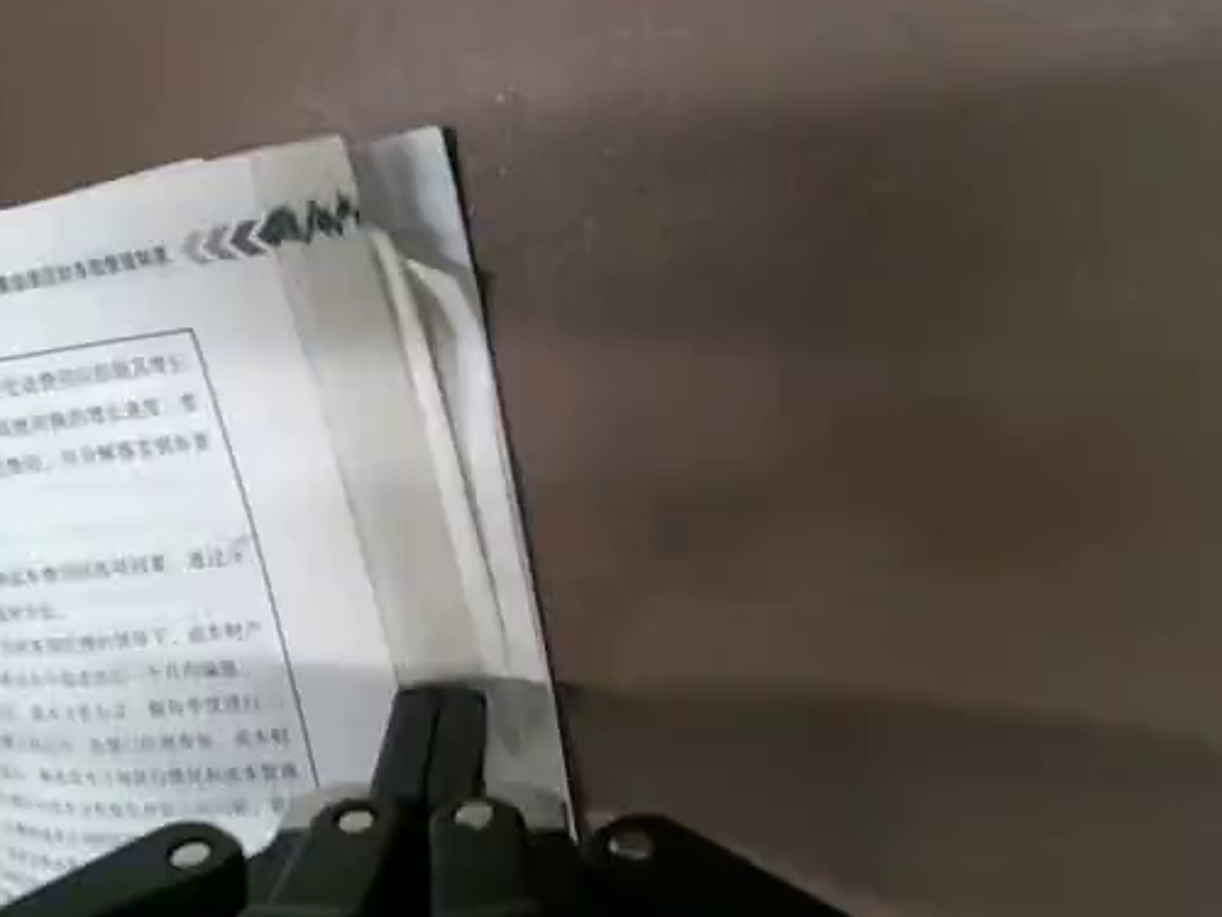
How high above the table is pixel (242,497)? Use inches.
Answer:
0.7
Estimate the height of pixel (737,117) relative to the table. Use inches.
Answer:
0.0
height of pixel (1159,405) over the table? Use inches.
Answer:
0.0
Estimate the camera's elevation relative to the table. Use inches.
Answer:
4.6
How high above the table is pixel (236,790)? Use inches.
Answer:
0.9
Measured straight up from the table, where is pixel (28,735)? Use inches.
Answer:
1.1
